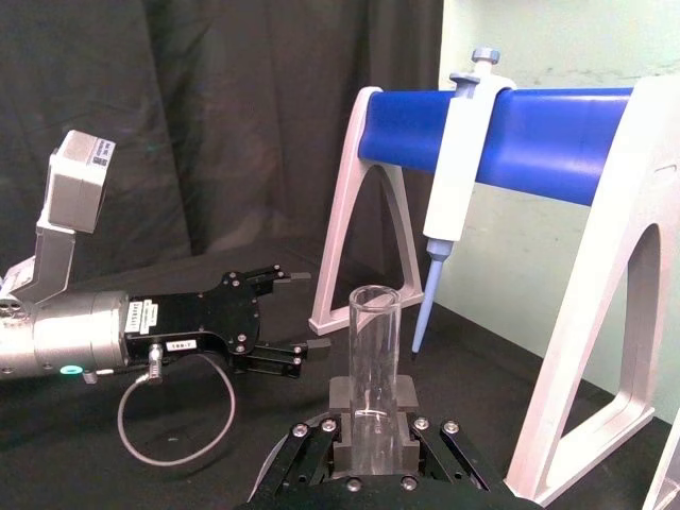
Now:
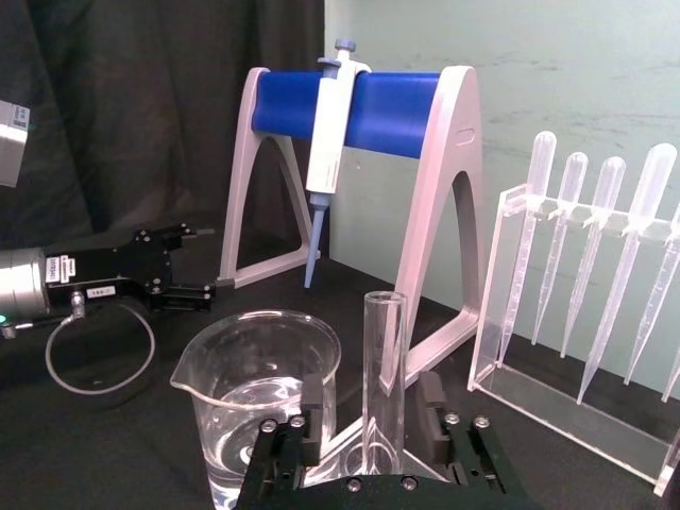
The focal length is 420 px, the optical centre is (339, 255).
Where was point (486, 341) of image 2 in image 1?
[677, 467]
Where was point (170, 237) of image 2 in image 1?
[261, 281]
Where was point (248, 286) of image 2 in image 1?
[342, 331]
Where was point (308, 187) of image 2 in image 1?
[427, 231]
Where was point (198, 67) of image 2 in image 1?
[303, 88]
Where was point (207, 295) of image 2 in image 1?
[297, 360]
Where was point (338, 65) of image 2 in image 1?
[476, 81]
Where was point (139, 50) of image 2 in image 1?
[247, 73]
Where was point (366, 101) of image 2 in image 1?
[508, 126]
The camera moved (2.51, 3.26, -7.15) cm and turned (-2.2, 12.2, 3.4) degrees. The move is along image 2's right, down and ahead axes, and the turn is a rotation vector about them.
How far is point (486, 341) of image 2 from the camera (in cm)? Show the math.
In image 1: (677, 467)
Lens distortion: small
Corrected for the turn = (677, 467) rotated by (2.2, -12.2, -3.4) degrees = (555, 406)
Shift in x = 555 - 486 = 69 px
Pixels from centre = 555 - 339 = 216 px
Depth = (focal length × move right - pixels from centre × move ahead) / shift = (420 × 2.51 - 216 × (-7.15)) / 69 = (1054.2 - (-1544.4)) / 69 = 2598.6 / 69 = 37.7 cm
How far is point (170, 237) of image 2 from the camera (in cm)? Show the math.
In image 1: (261, 281)
Lens distortion: small
Corrected for the turn = (261, 281) rotated by (2.2, -12.2, -3.4) degrees = (165, 274)
Shift in y = 274 - 237 = 37 px
Pixels from centre = 274 - 255 = 19 px
Depth = (focal length × move down - pixels from centre × move ahead) / shift = (420 × 3.26 - 19 × (-7.15)) / 37 = (1369.2 - (-135.85)) / 37 = 1505.05 / 37 = 40.7 cm
